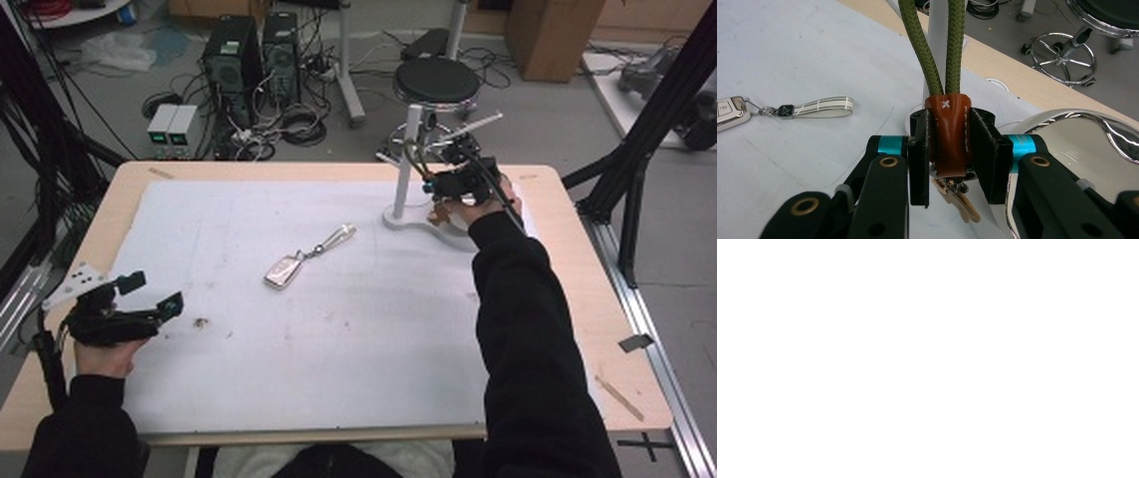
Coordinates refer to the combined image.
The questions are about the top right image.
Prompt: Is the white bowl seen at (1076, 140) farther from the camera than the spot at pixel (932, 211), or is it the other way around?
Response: Between the white bowl seen at (1076, 140) and the spot at pixel (932, 211), the greater distance from the camera belongs to the spot at pixel (932, 211).

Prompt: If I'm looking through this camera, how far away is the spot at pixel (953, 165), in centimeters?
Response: Relative to the camera, the spot at pixel (953, 165) sits at a depth of 8.6 cm.

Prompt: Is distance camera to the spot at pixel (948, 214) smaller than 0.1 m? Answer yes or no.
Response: no

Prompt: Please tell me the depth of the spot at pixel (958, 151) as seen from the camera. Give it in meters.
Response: The spot at pixel (958, 151) has a depth from the camera of 0.086 m.

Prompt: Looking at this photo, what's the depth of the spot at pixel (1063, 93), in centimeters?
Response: The spot at pixel (1063, 93) lies at roughly 33.0 cm from the camera.

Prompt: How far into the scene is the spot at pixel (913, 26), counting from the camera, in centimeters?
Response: The spot at pixel (913, 26) has a depth from the camera of 9.8 cm.

